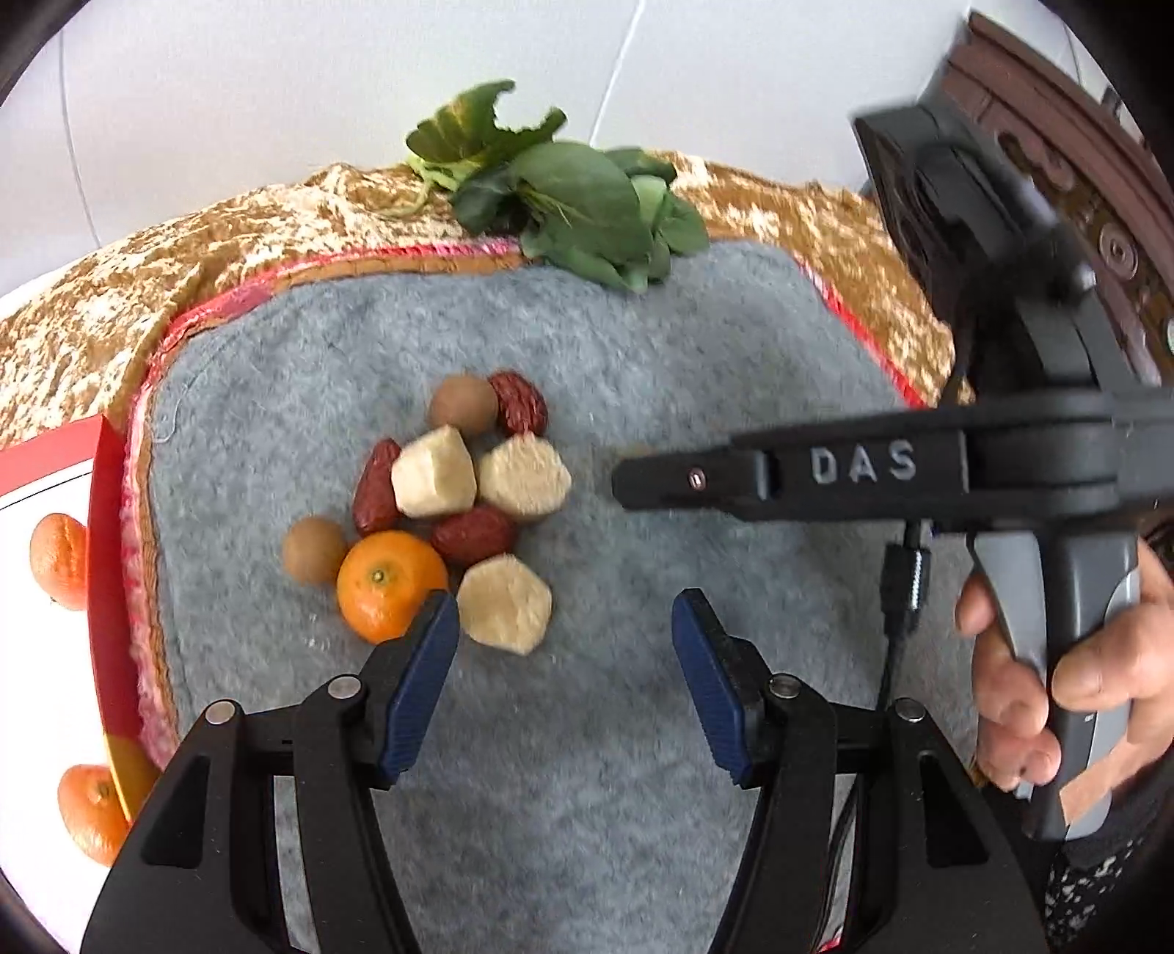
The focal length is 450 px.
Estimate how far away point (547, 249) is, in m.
0.195
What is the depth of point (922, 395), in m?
0.255
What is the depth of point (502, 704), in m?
0.125
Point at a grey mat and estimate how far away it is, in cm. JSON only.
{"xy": [660, 351], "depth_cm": 19.8}
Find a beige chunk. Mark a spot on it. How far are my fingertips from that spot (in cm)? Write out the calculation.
Where the fingertips would meet: at (563, 598), depth ≈ 13.1 cm
Beige chunk: at (504, 601), depth ≈ 12.7 cm
Forward = object depth - fingertip depth = 12.7 - 13.1 = -0.4 cm
Right of the fingertips ≈ -1.7 cm
Down from the fingertips ≈ 0.0 cm
Total distance = sqrt(forward^2 + right^2 + down^2) = sqrt((-0.4)^2 + (-1.7)^2 + 0.0^2) = 1.7 cm
